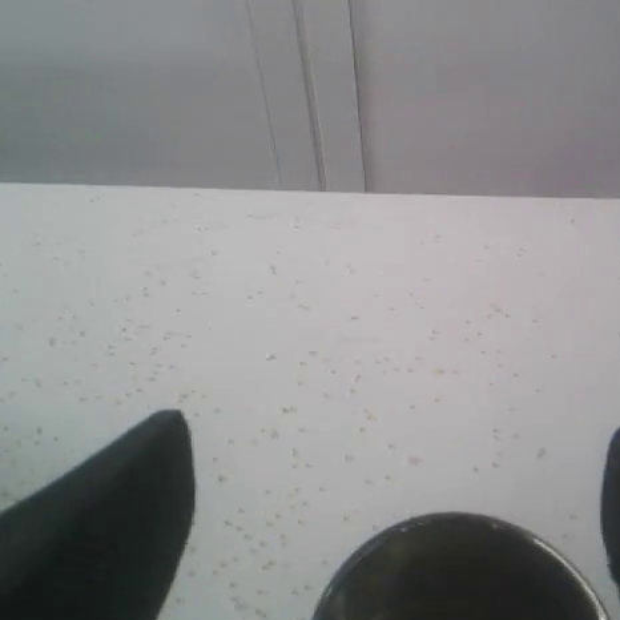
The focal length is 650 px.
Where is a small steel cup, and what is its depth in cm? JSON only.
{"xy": [458, 579], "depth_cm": 17.5}
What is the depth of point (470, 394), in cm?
29.3
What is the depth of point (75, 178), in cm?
97.8
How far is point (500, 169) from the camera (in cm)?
87.3
